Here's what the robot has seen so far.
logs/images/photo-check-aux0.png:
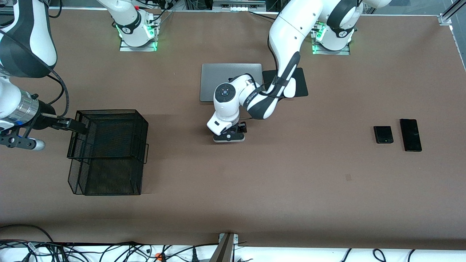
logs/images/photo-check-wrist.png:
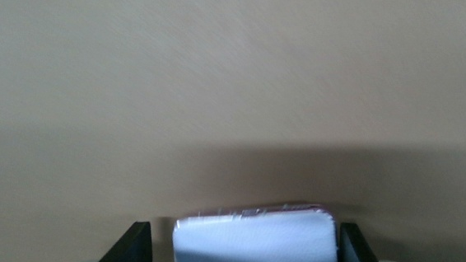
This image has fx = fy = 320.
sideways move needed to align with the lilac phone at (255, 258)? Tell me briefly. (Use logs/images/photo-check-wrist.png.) Something like 0.2 in to the right.
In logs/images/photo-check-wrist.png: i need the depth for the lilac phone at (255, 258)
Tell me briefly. Depth: 5.5 in.
